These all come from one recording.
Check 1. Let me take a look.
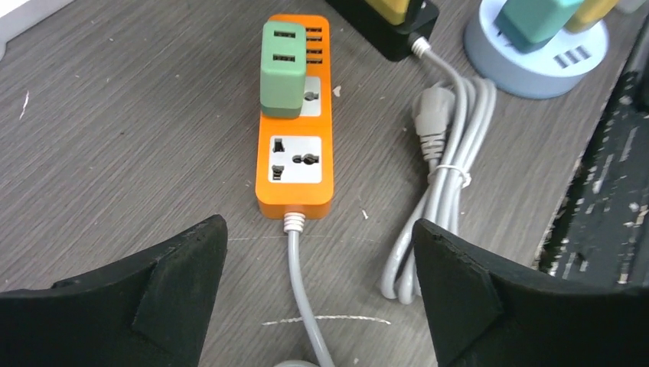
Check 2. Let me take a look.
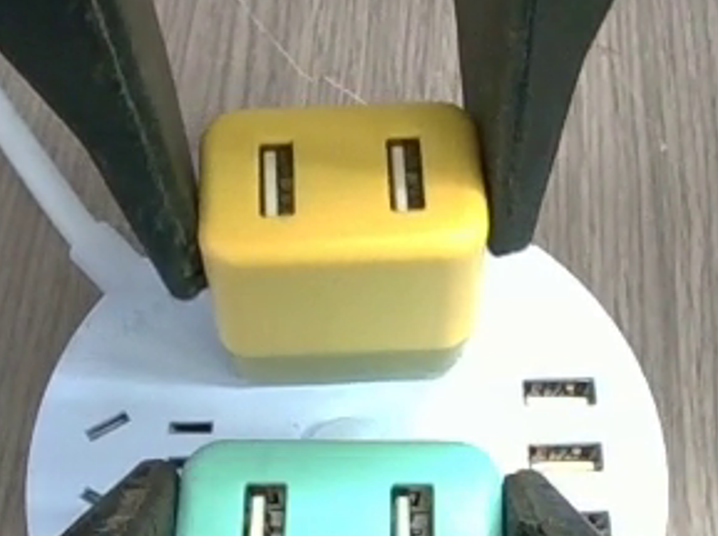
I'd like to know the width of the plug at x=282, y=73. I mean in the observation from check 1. 2.5 cm.
